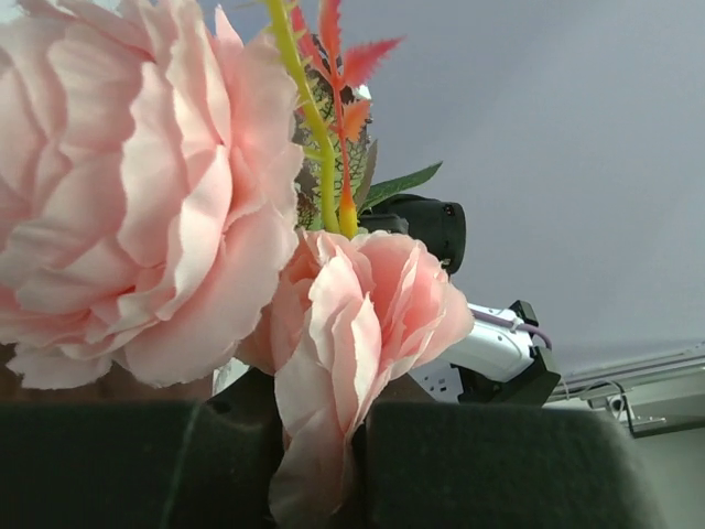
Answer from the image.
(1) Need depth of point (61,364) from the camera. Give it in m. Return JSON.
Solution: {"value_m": 0.081}
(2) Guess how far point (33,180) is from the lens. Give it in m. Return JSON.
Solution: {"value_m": 0.069}
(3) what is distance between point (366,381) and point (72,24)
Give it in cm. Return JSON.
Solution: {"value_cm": 8.1}
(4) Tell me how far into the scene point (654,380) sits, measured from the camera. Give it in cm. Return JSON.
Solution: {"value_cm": 86.5}
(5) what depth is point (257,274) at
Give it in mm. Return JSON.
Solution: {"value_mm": 76}
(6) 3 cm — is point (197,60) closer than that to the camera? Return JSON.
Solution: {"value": false}
